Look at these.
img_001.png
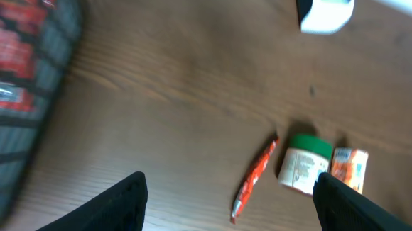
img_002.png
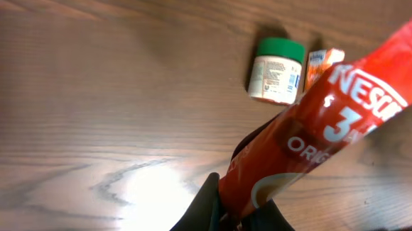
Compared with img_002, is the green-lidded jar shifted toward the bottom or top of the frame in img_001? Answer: bottom
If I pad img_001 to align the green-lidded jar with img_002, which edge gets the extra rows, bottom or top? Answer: bottom
